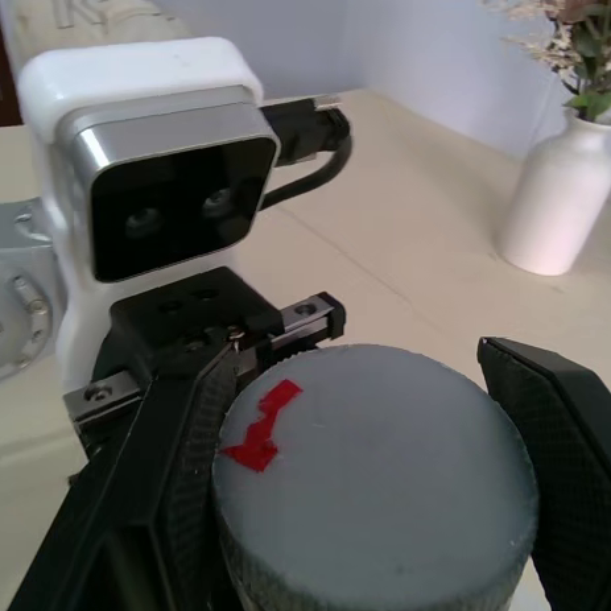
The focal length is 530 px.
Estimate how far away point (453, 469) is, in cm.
7.5
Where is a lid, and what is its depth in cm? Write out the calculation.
Pixel: (372, 508)
Edges: (214, 488), (537, 488)
Apparent size = 537 - 214 = 323 px
Physical size ~ 4.6 cm
Distance from the camera = focal length * physical size / apparent size = 530 * 4.6 / 323 = 7.5 cm
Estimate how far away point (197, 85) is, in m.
0.104
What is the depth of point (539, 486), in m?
0.079
